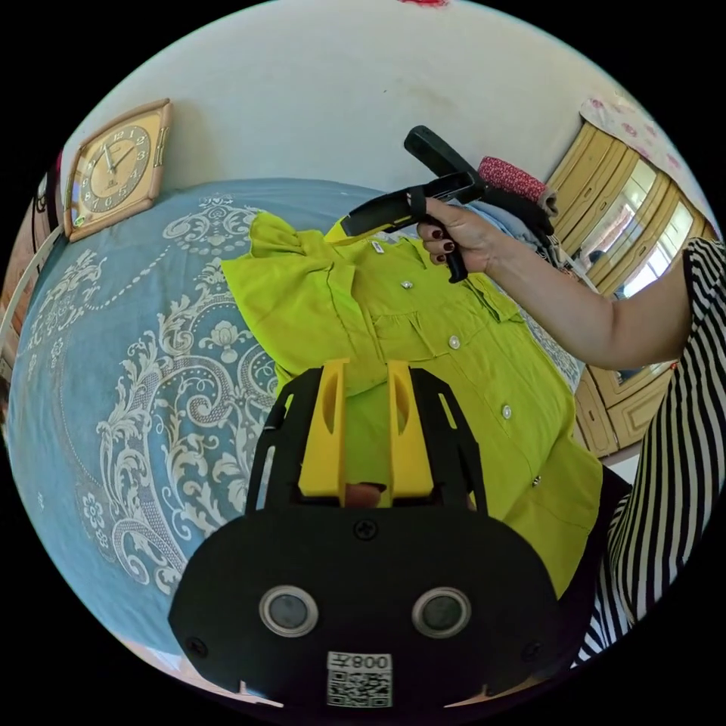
i need the depth for the surface at [212, 335]
Measure in centimeters.
23.2
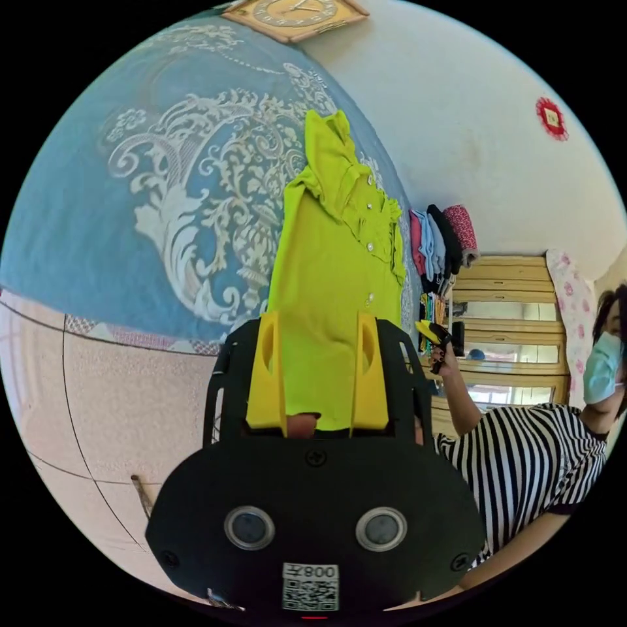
i need the depth for the surface at [172, 259]
Measure in centimeters.
14.6
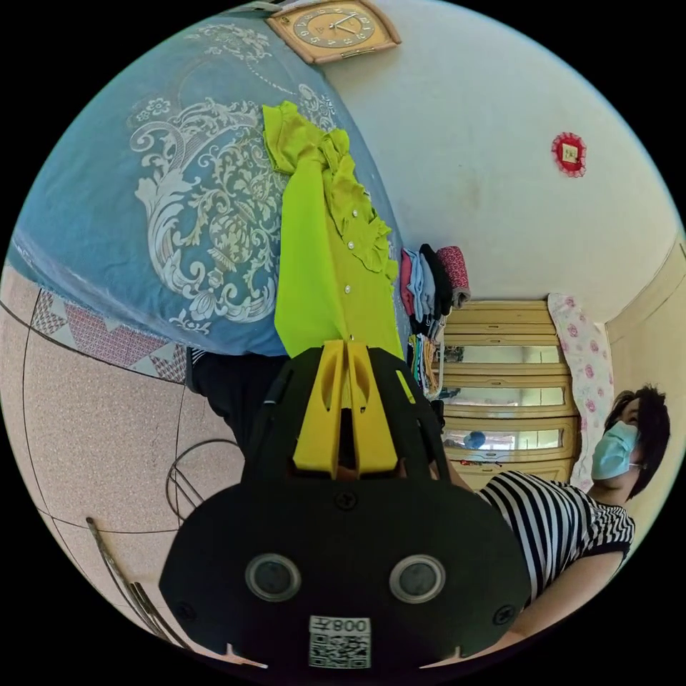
i need the depth for the surface at [491, 472]
Measure in centimeters.
141.2
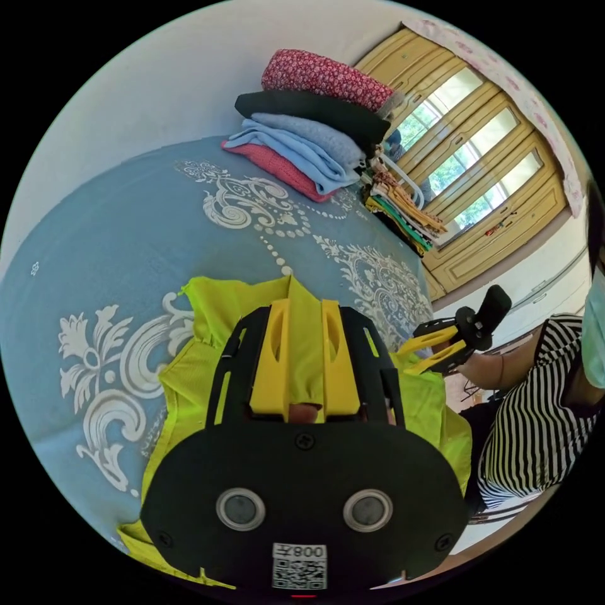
i need the depth for the surface at [431, 438]
Measure in centimeters.
30.1
